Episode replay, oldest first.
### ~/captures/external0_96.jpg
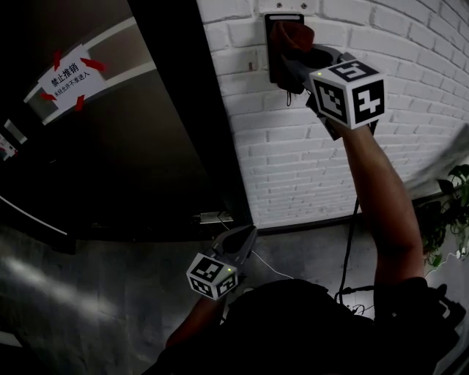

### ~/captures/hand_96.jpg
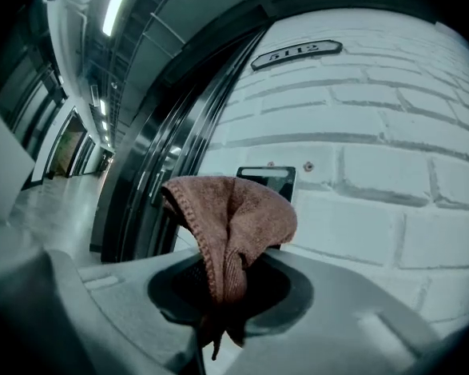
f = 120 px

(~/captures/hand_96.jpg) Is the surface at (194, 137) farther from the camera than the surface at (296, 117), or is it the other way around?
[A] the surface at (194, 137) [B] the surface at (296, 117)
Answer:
A
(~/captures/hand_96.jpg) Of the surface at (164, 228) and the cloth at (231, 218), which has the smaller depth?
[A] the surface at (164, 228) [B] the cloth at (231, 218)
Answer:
B
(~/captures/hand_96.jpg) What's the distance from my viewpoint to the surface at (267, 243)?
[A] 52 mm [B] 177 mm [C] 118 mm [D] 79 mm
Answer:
D
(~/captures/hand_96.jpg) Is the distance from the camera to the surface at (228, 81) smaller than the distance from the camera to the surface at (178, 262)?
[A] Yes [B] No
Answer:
B
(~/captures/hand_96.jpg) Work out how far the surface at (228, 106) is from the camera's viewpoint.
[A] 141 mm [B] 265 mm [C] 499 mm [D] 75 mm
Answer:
B
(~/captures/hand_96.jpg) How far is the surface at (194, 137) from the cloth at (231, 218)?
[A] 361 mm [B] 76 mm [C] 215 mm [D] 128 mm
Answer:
C
